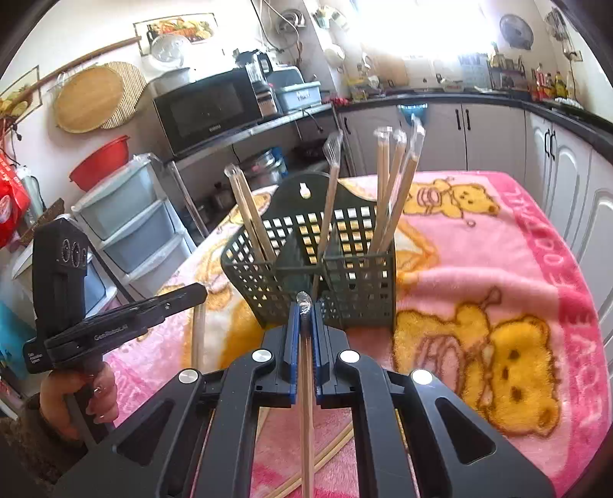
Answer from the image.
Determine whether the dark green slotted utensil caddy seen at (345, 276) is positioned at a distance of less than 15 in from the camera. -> yes
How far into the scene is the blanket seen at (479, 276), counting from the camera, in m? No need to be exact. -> 0.23 m
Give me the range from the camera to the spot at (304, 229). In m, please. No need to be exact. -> 0.28 m
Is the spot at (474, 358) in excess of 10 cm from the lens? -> yes
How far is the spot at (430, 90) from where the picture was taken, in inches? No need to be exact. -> 51 in
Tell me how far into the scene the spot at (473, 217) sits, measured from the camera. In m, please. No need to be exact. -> 0.34 m
